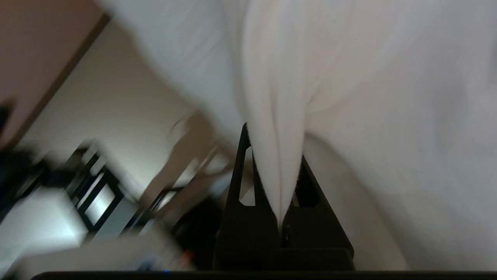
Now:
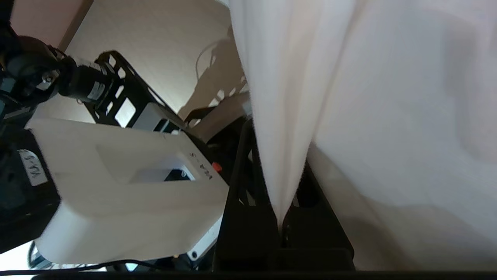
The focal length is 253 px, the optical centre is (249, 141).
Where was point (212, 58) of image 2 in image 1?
[186, 127]
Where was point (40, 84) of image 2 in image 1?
[21, 187]
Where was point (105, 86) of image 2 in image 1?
[85, 176]
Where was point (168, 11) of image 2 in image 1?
[145, 87]
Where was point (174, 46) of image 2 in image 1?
[150, 119]
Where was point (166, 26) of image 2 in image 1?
[143, 100]
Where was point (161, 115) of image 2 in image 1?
[136, 209]
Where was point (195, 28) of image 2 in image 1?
[171, 103]
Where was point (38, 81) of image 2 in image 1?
[19, 184]
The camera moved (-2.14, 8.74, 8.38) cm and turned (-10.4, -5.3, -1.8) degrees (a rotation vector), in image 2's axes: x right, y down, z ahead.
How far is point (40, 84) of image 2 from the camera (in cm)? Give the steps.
Same point in image 1: (21, 187)
Lens distortion: small
With the camera's turn undone = (21, 187) rotated by (10.4, 5.3, 1.8) degrees = (62, 133)
Shift in y = 133 - 84 = 49 px
Pixels from centre = 133 - 141 = -8 px
Depth = (focal length * move down - pixels from centre * move ahead) / shift = (253 * 8.74 - (-8) * 8.38) / 49 = (2211.22 - (-67.04)) / 49 = 2278.26 / 49 = 46.5 cm
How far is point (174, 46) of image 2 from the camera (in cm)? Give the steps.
Same point in image 1: (150, 119)
Lens distortion: small
With the camera's turn undone = (150, 119) rotated by (10.4, 5.3, 1.8) degrees = (175, 70)
Shift in y = 70 - 46 = 24 px
Pixels from centre = 70 - 141 = -71 px
Depth = (focal length * move down - pixels from centre * move ahead) / shift = (253 * 8.74 - (-71) * 8.38) / 24 = (2211.22 - (-594.98)) / 24 = 2806.2 / 24 = 116.9 cm
